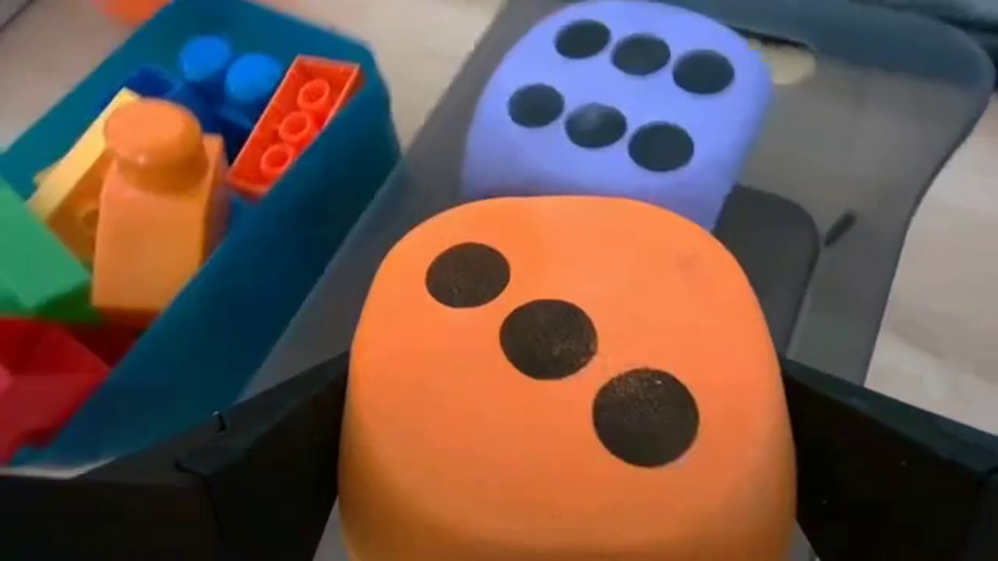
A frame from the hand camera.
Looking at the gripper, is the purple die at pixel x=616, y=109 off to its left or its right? Right.
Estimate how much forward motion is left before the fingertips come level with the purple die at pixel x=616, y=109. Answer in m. Approximately 0.054 m.
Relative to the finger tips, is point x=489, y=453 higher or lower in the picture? Lower.
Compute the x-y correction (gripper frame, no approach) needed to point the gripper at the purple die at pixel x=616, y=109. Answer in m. Right: 0.022 m, up: 0.052 m.
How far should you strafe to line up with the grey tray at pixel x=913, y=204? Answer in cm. Right: 15.6 cm.
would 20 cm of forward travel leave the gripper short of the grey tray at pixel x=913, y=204 No.
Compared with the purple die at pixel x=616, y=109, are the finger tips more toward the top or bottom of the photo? Bottom.
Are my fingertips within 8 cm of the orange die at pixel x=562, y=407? Yes.
